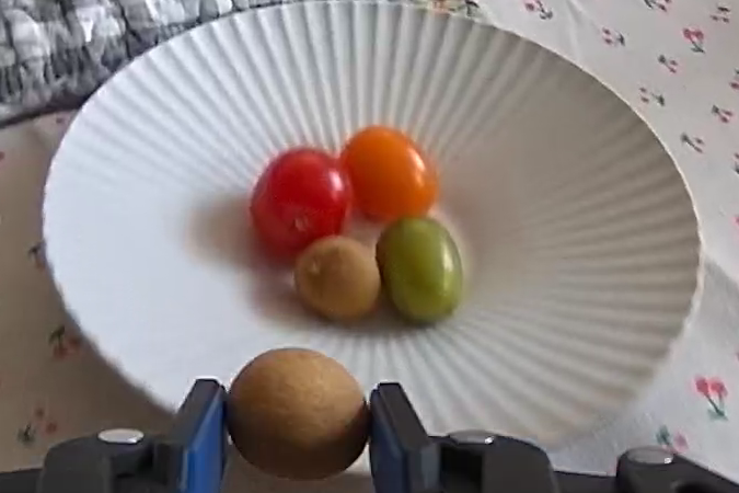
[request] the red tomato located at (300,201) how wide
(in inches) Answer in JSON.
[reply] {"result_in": 1.3}
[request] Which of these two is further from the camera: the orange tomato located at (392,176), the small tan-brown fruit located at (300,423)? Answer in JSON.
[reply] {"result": "orange tomato"}
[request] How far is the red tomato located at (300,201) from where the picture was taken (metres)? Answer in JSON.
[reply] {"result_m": 0.260}
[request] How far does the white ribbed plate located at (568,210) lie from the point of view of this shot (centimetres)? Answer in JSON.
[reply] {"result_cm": 27.8}
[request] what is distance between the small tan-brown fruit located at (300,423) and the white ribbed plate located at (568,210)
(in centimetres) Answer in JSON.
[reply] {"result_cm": 17.3}
